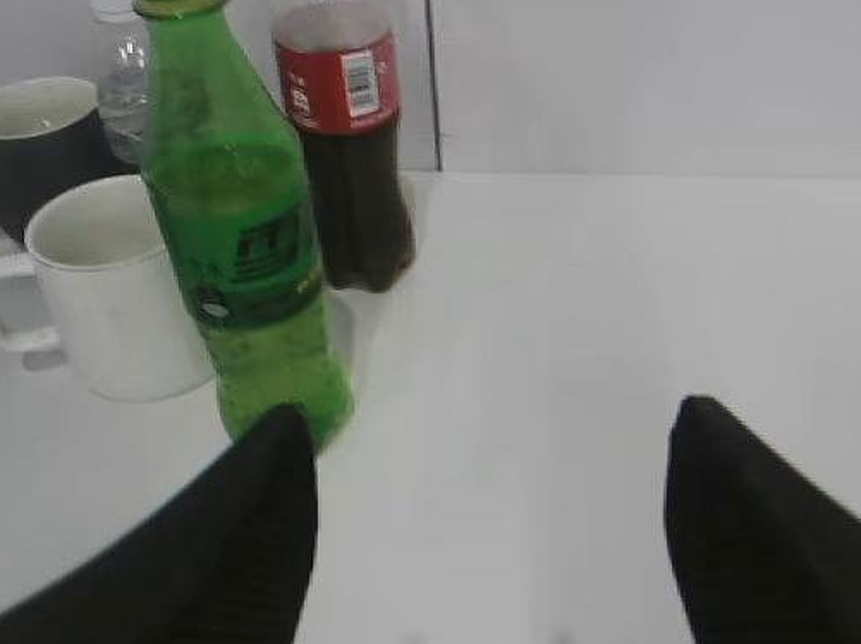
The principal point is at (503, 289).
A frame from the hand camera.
If the gripper had to move its fingertip point to the cola bottle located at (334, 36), what x, y, z displacement in cm along the camera axes (x forward, y left, z up) would that be?
(28.8, 8.1, 14.8)

from the fingertips to the white mug, what's the x, y, z offset in cm? axes are x forward, y left, z up.
(28.9, 18.6, -0.2)

